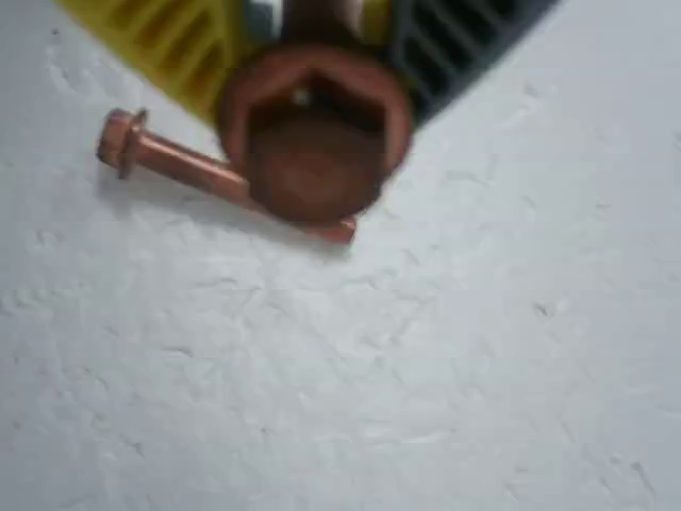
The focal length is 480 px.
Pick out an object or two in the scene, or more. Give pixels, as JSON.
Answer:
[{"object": "copper bolt", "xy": [313, 143]}, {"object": "white mat", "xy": [426, 374]}]

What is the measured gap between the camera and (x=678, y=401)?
256 mm
